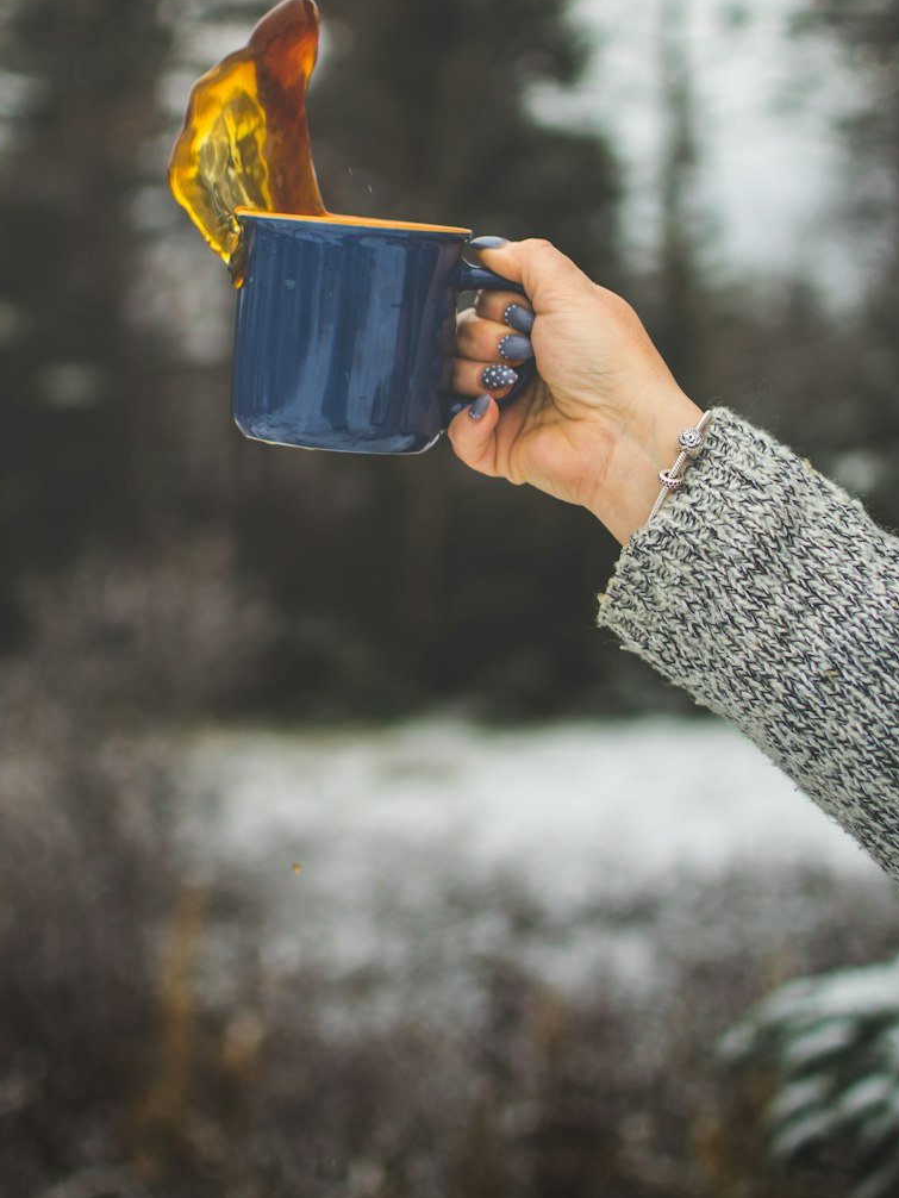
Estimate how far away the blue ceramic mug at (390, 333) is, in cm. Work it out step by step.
Edge pixels: (237, 288), (520, 288)
Real size: about 24.4 cm
Size in the image = 520 - 237 = 283 px
Focal length: about 1200 px
Distance = focal length * real size / size in the image = 1200 * 24.4 / 283 = 103.5 cm
